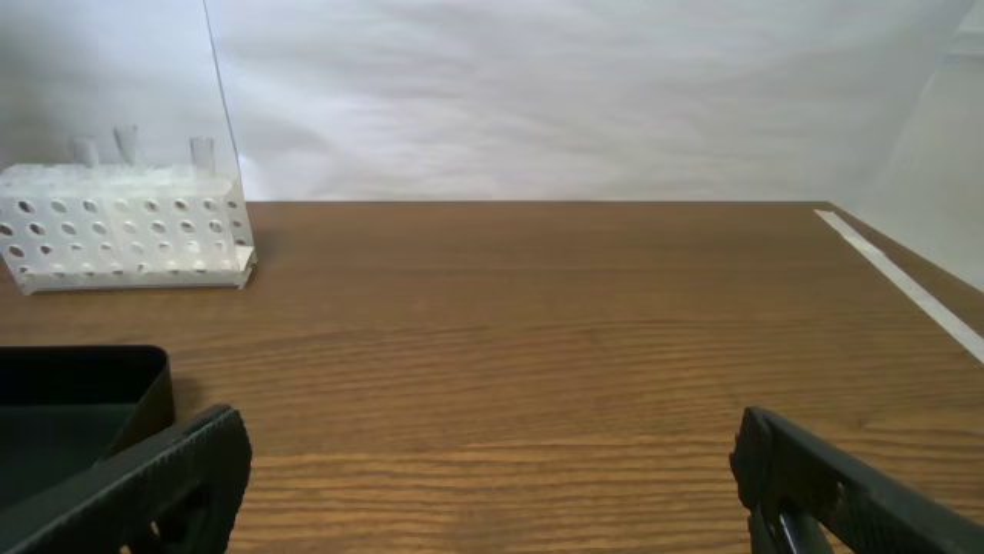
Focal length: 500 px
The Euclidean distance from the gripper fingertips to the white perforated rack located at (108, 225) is 17.6 inches.
